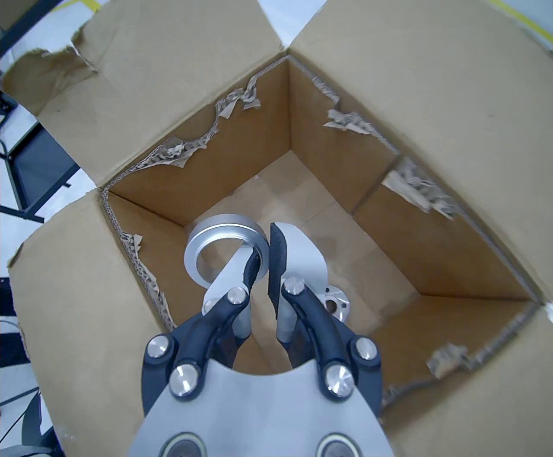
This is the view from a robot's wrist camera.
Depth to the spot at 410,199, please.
About 17.2 cm.
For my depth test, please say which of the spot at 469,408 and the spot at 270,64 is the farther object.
The spot at 270,64.
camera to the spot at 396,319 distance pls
About 26.8 cm.
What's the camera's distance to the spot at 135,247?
About 18.9 cm.
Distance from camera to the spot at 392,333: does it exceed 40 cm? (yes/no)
No.
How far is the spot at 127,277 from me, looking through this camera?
About 17.4 cm.
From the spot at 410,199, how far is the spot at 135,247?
About 24.5 cm.
